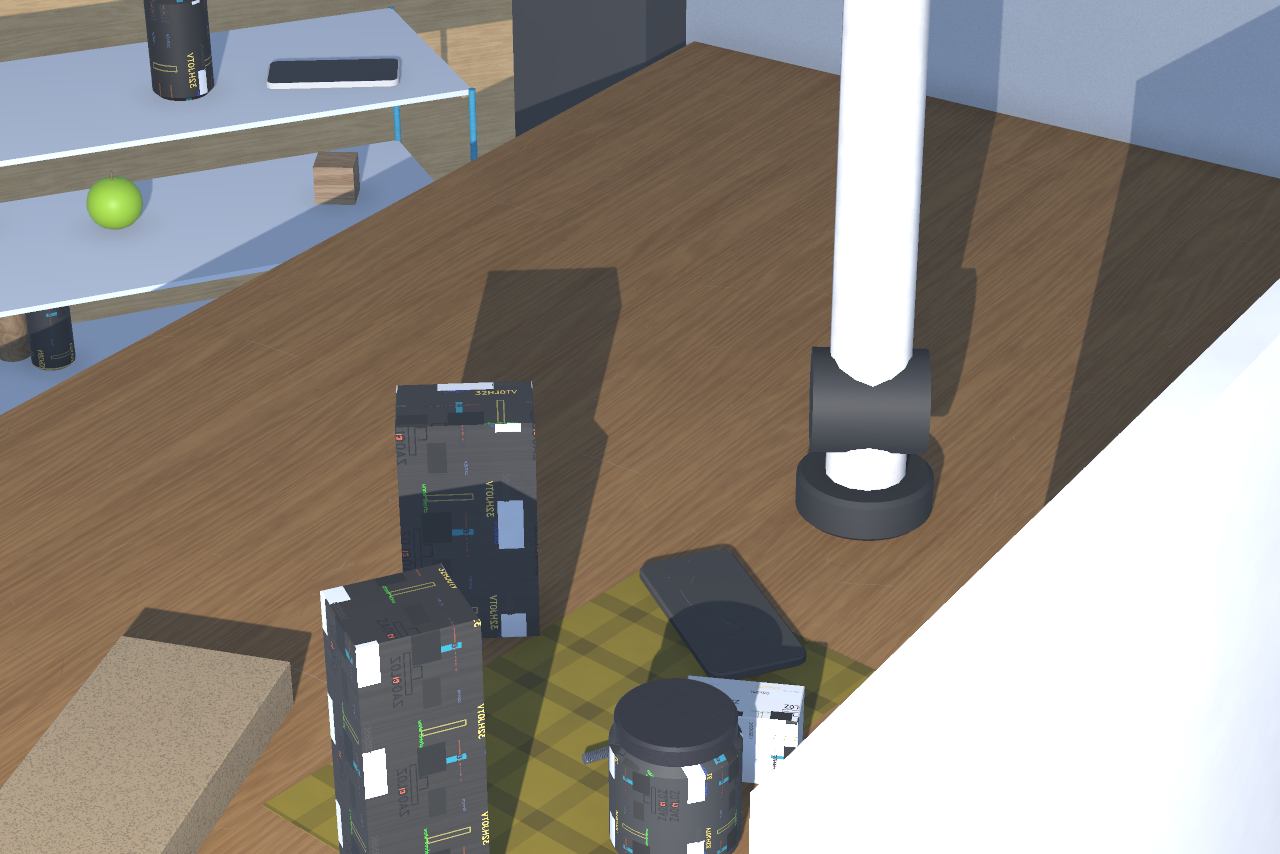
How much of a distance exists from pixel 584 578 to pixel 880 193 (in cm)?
36.9

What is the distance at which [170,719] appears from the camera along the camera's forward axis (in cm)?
167.8

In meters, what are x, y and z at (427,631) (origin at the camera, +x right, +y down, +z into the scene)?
(-0.124, 0.119, 1.448)

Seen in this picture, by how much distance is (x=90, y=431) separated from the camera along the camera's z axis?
210.4cm

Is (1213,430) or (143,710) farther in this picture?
(143,710)

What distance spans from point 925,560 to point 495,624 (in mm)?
345

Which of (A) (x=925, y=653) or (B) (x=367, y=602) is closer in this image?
(A) (x=925, y=653)

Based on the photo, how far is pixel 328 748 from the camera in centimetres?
171.4

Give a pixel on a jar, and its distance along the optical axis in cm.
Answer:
(675, 770), 155.1 cm

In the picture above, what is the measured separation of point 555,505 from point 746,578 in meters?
0.193

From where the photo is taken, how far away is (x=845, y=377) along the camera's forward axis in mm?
1910

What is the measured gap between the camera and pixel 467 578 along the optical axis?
1803 millimetres

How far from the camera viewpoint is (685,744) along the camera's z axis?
5.076 ft

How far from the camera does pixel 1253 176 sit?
2575 millimetres

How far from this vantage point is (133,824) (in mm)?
1580

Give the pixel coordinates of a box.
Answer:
[472,495]

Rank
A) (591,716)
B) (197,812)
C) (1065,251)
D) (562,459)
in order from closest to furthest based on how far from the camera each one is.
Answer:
(197,812) → (591,716) → (562,459) → (1065,251)

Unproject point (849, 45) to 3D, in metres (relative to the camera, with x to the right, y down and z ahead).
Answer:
(0.153, -0.279, 1.814)

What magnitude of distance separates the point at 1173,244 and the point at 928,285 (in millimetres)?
265
